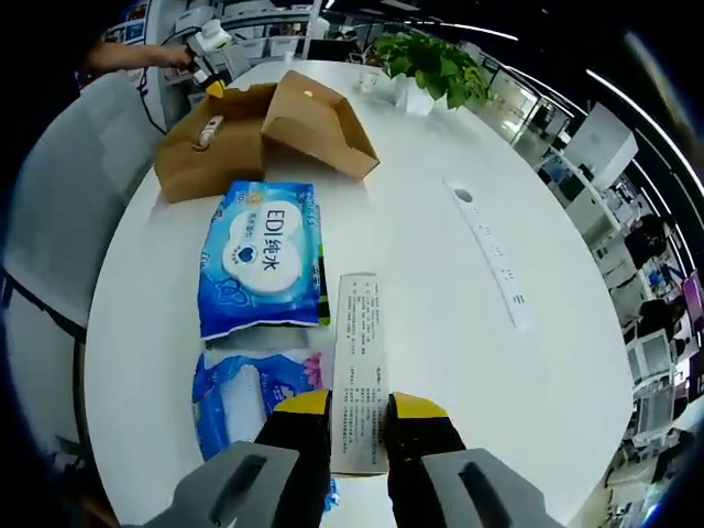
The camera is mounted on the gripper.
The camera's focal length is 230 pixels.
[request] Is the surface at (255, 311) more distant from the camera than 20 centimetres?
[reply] No
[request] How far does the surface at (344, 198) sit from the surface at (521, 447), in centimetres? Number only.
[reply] 40.3
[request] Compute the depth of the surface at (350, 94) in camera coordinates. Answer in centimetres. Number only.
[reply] 57.9
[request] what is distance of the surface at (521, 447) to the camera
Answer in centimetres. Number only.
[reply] 18.1
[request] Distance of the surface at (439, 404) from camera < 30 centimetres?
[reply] Yes
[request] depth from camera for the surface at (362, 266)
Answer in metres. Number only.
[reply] 0.253
